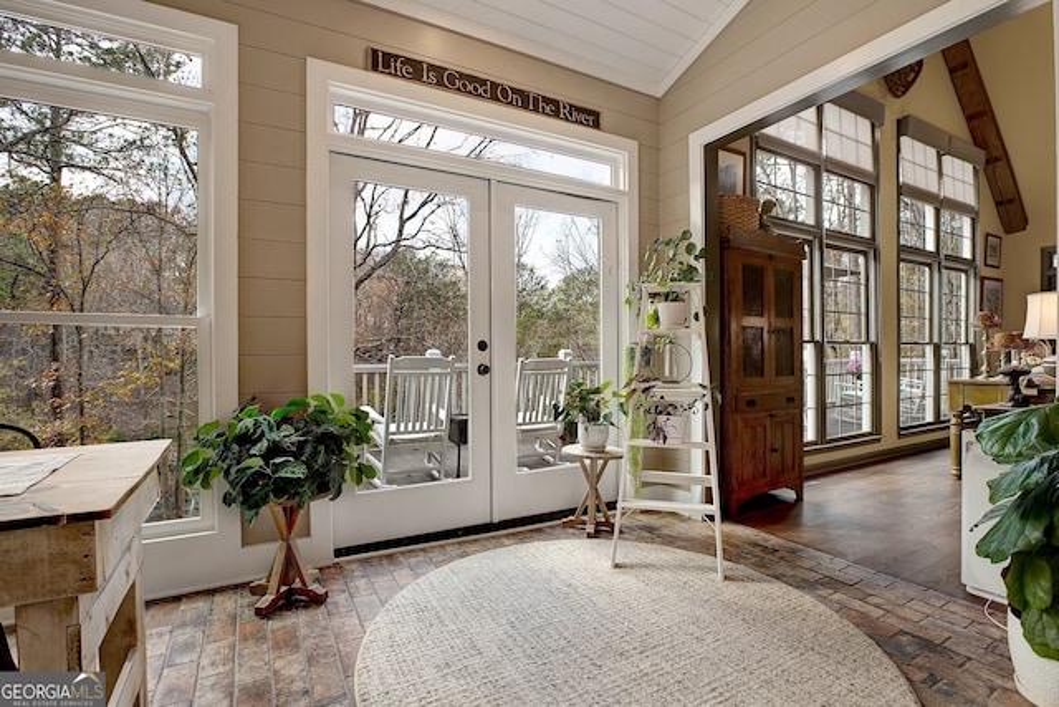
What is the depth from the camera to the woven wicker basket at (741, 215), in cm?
366.0
